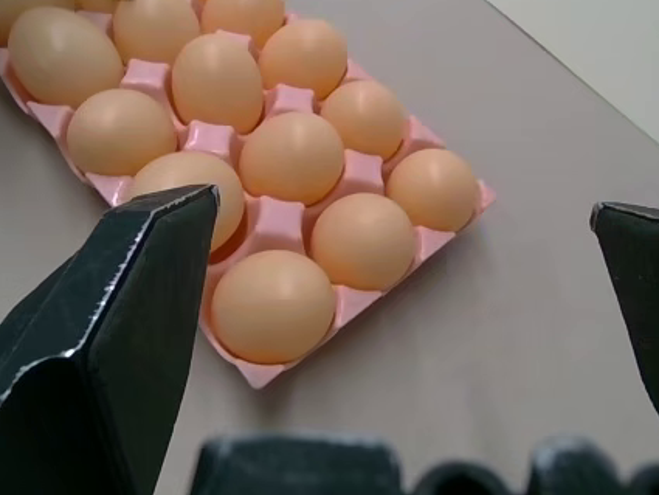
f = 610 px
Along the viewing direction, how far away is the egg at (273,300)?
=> 20.4 cm
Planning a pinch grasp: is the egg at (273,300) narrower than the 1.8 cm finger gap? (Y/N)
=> N
